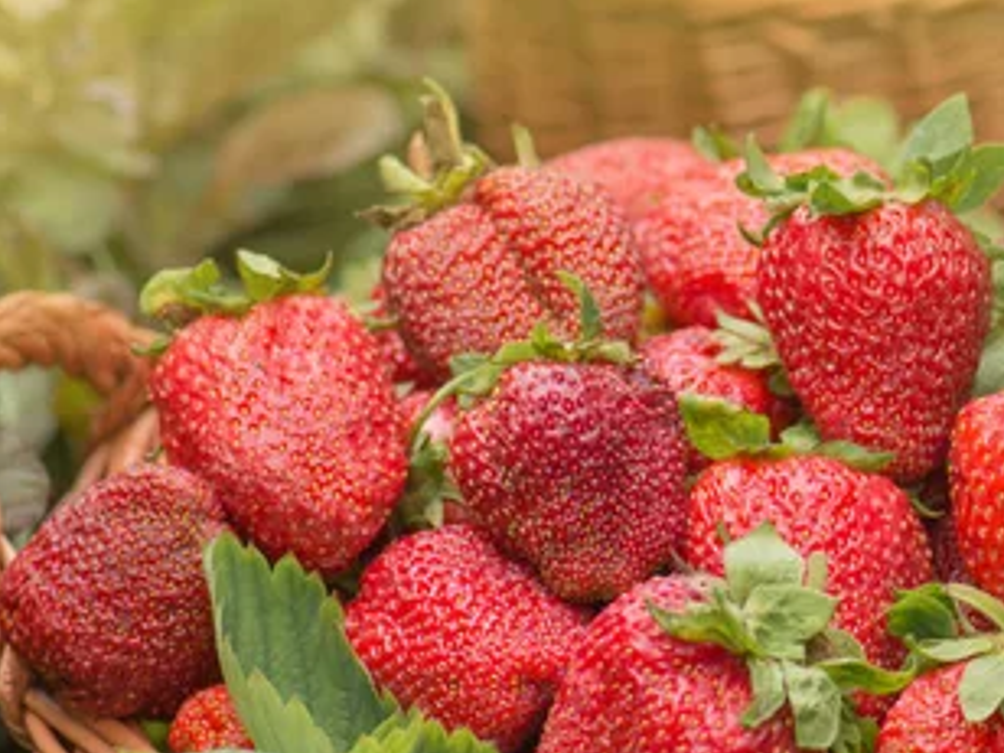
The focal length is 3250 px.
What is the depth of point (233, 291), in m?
0.533
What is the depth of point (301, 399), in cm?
50.7
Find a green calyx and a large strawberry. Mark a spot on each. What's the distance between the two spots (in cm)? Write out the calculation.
Green calyx: pixel (917, 171), depth ≈ 50.5 cm
Large strawberry: pixel (881, 291), depth ≈ 49.5 cm
Difference in the image plane ≈ 2.1 cm
Depth difference = 50.5 − 49.5 = 1.0 cm
Distance = √(difference in the image plane² + depth difference²) = √(2.1² + 1.0²) = 2.3 cm
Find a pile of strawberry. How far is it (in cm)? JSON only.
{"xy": [741, 490], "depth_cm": 49.6}
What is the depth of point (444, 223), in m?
0.521
